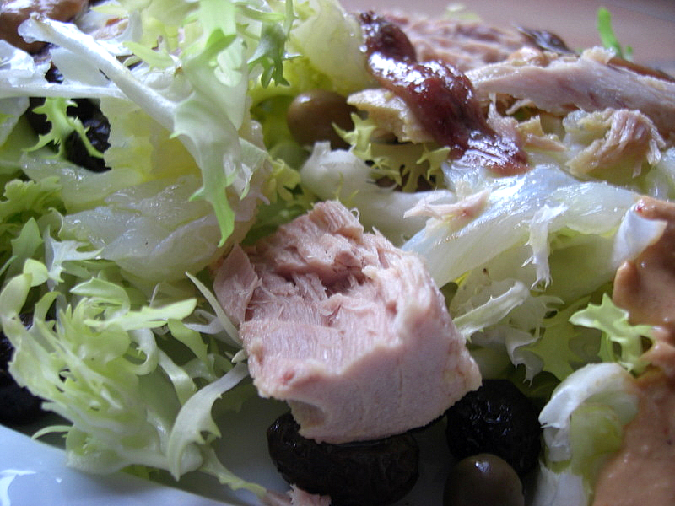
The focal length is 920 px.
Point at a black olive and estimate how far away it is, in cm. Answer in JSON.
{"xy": [74, 138], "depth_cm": 19.6}
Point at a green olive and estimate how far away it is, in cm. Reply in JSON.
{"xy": [319, 117], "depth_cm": 21.9}
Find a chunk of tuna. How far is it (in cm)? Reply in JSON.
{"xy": [343, 328], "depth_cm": 16.3}
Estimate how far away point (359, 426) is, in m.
0.160
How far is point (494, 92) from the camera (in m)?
0.205
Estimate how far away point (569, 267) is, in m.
0.181
